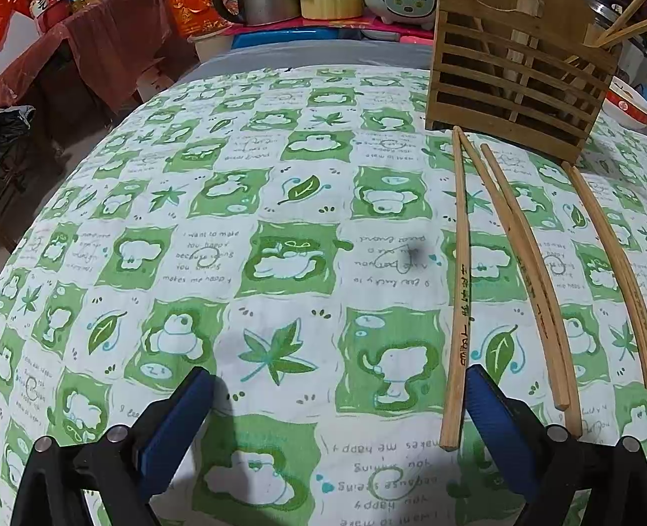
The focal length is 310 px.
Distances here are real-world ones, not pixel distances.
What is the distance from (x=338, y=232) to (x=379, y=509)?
121mm

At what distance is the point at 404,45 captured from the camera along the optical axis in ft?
1.375

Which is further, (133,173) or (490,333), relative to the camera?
(133,173)

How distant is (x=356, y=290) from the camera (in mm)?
129

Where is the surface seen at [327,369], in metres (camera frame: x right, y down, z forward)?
(0.001, 0.039, 0.110)

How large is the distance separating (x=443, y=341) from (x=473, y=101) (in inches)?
7.41

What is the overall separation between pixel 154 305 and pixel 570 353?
0.200m

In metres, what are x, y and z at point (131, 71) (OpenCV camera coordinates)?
(-0.967, -0.976, 1.095)

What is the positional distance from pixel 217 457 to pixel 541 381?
13.4 centimetres

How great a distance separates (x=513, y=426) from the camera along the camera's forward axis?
0.214 feet

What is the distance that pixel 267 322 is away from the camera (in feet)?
0.403

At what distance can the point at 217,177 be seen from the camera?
0.183 metres

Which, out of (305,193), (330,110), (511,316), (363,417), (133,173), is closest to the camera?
(363,417)

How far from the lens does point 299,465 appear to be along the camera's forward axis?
0.291ft

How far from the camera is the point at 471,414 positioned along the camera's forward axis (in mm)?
92

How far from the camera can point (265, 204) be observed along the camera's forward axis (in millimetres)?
163

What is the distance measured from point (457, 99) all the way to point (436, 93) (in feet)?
0.057

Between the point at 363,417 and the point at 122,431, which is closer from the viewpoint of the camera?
the point at 122,431

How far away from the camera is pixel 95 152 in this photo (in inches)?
9.99

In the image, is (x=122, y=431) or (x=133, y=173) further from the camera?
(x=133, y=173)

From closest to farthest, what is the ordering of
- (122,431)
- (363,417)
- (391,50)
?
1. (122,431)
2. (363,417)
3. (391,50)

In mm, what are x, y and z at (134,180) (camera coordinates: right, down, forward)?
(-143, -64, 196)

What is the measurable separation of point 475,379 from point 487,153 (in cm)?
16.8
